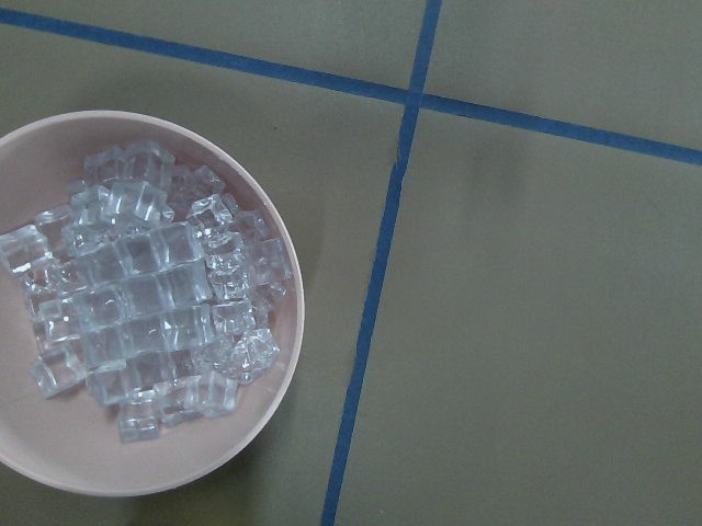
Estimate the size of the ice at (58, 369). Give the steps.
Real size ~ 2.8 cm
Opposite edges: (38, 380), (78, 360)
Size in the image = sqrt((78 - 38)**2 + (380 - 360)**2) = 45 px
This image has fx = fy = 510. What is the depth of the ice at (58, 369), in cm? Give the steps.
Distance = focal length * real size / size in the image = 510 * 2.8 / 45 = 31.7 cm
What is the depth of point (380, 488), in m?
0.374
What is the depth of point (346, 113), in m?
0.351
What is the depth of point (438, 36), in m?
0.348
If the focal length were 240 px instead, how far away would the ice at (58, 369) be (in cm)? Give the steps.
Distance = focal length * real size / size in the image = 240 * 2.8 / 45 = 14.9 cm
